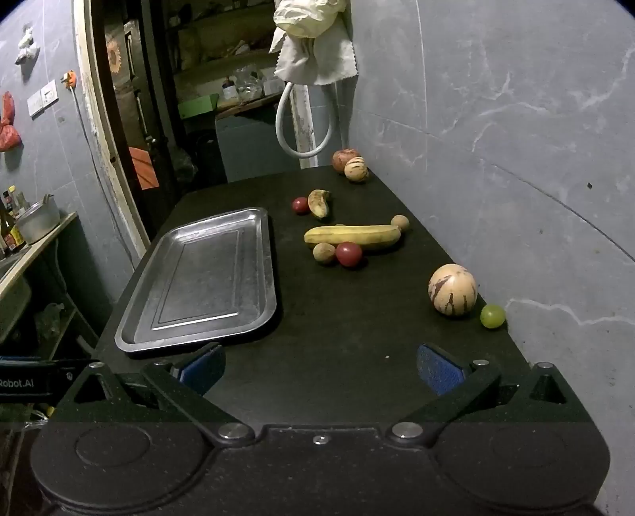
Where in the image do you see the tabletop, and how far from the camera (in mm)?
(337, 337), 285 mm

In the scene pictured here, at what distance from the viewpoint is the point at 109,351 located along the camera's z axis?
0.291m

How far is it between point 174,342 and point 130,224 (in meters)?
0.963

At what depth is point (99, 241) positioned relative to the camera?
0.974 meters

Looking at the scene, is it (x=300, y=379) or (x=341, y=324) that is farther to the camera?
(x=341, y=324)

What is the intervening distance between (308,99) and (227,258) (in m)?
0.687

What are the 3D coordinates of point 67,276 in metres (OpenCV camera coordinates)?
(-1.171, 0.016, 0.994)

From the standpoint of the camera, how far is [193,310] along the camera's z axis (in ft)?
1.114

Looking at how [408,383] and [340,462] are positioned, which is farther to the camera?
[408,383]

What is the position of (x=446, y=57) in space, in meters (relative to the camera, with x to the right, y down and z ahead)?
(0.142, -0.245, 0.248)

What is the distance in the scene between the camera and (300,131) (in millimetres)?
919

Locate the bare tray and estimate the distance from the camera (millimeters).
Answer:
[206,278], 390 millimeters

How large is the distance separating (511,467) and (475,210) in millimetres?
310

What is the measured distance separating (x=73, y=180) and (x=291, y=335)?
114.5 cm

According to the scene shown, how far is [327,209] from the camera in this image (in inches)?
18.48

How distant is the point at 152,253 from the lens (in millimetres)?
441

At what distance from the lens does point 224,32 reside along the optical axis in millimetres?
1523

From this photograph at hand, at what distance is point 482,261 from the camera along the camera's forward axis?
300 mm

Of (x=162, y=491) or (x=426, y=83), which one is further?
(x=426, y=83)
